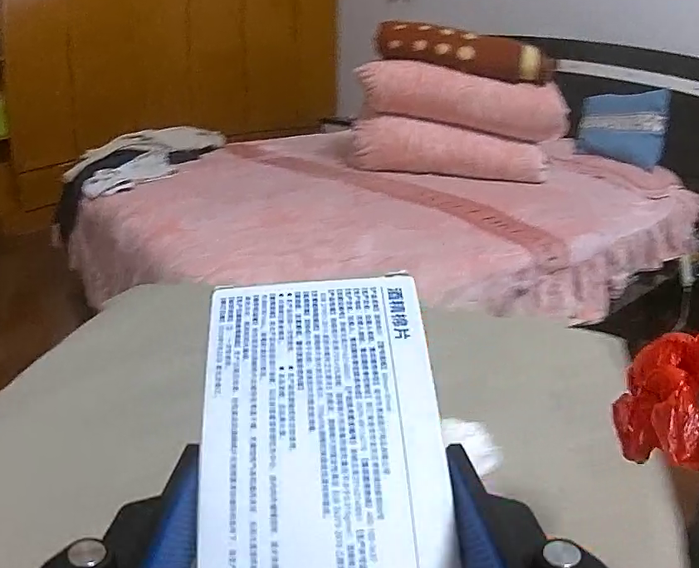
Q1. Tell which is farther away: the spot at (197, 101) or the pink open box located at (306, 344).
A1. No pink open box in view

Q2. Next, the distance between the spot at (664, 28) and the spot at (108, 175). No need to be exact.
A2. Approx. 230 cm

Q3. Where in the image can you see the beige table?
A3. (56, 452)

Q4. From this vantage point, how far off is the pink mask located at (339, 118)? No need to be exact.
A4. Not visible

